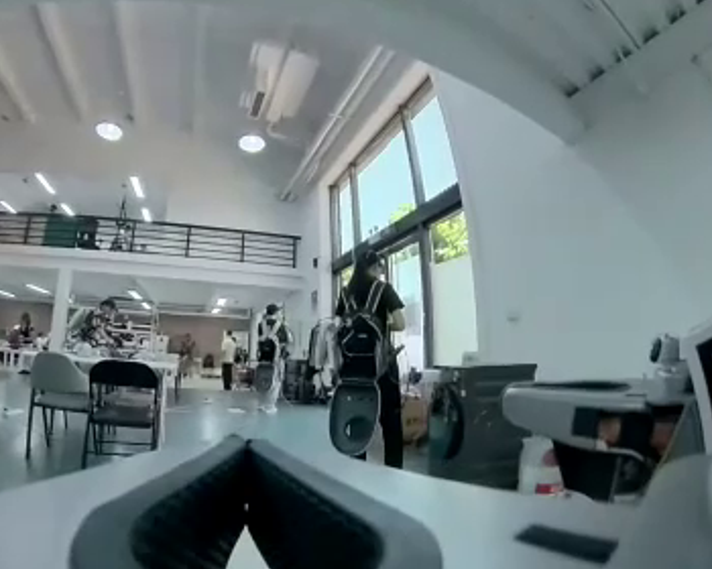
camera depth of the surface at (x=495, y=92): 1.7m
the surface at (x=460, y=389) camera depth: 1.9m
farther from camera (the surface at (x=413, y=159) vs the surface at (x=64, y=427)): the surface at (x=413, y=159)
